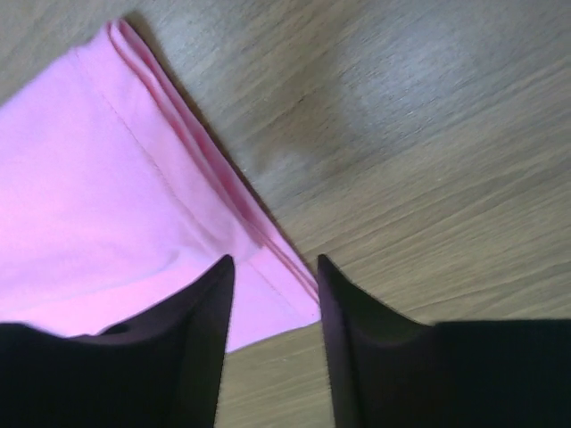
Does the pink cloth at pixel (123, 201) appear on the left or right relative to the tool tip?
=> Left.
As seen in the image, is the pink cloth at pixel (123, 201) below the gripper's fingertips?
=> No.
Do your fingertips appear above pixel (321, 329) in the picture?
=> Yes.
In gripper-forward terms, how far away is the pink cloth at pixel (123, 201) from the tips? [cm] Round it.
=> 5 cm ahead.
